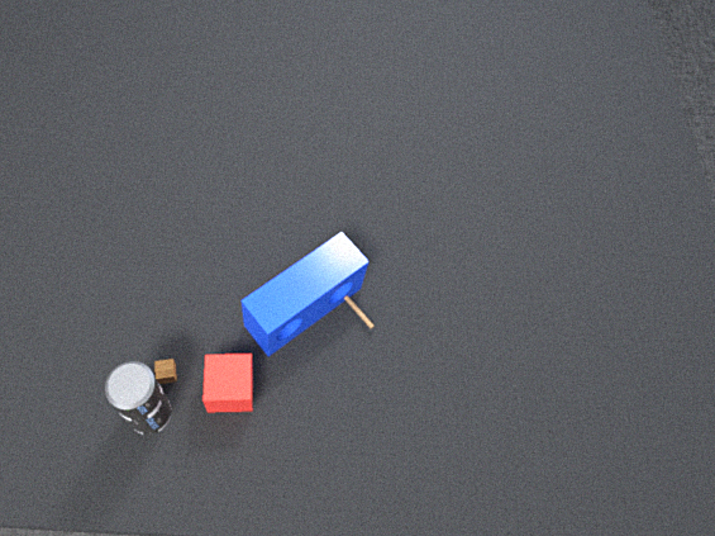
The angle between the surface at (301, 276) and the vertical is 90°.
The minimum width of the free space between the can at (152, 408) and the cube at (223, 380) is 4.5 centimeters.
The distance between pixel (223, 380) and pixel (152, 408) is 9.4 centimeters.
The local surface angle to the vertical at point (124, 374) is 89°.
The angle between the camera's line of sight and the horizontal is 63°.
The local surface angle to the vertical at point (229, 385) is 90°.
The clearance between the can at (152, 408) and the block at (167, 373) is 1.2 centimeters.
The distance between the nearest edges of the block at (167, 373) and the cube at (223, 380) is 4.2 centimeters.
